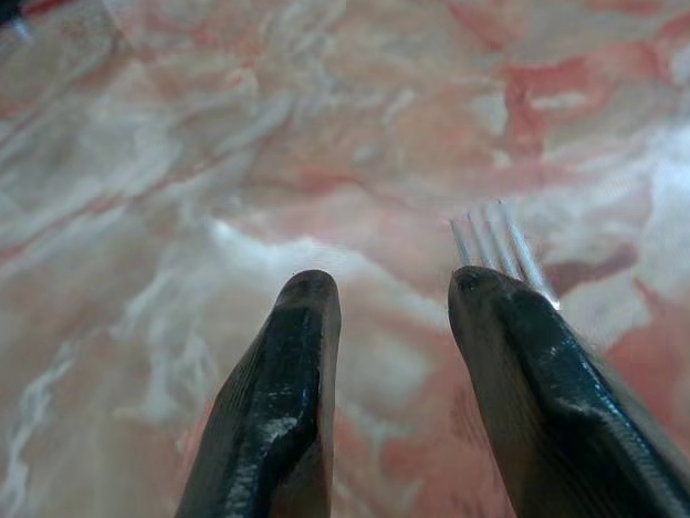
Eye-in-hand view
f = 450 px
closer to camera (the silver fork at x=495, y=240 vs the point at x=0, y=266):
The silver fork at x=495, y=240
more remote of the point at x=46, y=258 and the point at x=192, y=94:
The point at x=192, y=94
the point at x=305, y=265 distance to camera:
200 millimeters
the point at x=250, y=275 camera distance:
208 millimeters
